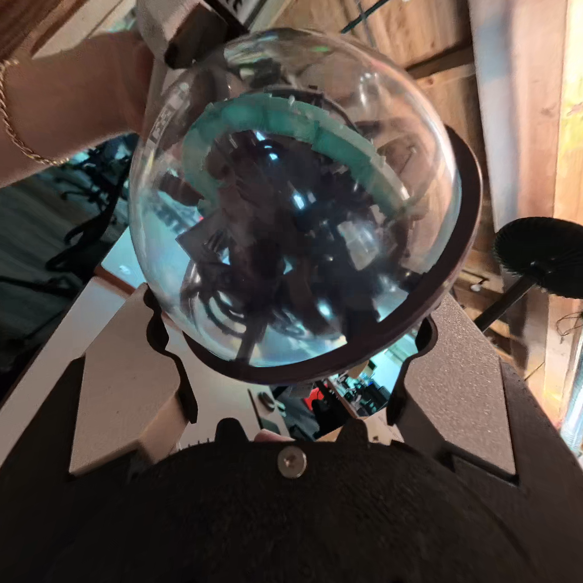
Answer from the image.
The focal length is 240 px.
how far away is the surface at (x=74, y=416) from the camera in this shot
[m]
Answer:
0.061 m or so.
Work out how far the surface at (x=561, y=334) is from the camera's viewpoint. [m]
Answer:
The camera is 2.583 m from the surface at (x=561, y=334).
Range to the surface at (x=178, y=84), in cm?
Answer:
I'd estimate 8.1 cm.
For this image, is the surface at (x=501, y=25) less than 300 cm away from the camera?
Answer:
yes
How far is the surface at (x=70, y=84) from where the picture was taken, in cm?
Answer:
Looks like 11.6 cm.
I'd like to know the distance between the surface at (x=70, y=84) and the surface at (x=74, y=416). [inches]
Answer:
I'd say 5.9 in.
